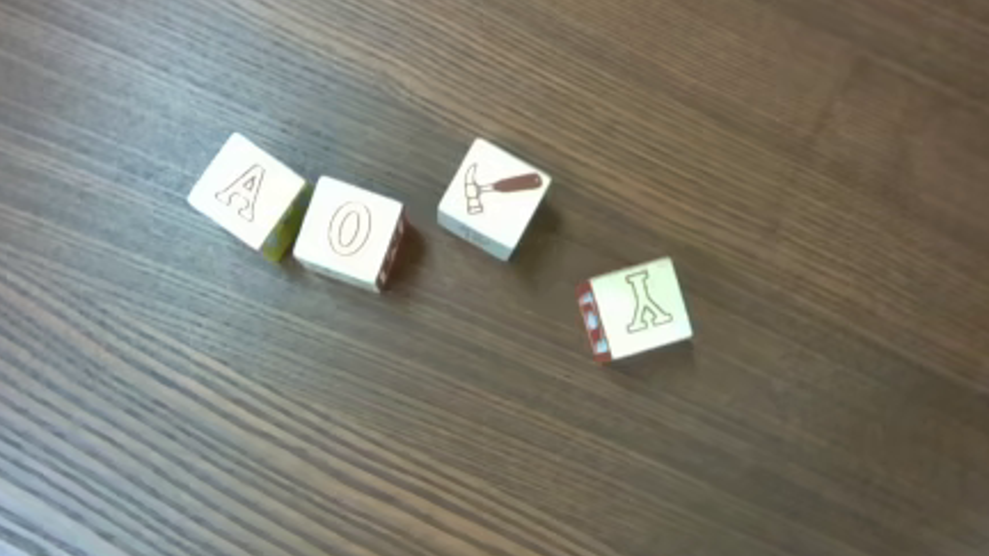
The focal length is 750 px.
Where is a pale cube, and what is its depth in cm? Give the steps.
Location: (250, 193)
Edge pixels: (231, 231), (278, 164)
Apparent span = √((278 − 231)² + (231 − 164)²) = 82 px
Physical span ≈ 2.8 cm
Distance from the camera = focal length × physical span ÷ apparent span = 750 × 2.8 ÷ 82 = 25.6 cm
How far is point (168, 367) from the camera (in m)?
0.280
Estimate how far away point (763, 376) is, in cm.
29.1
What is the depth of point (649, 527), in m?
0.288
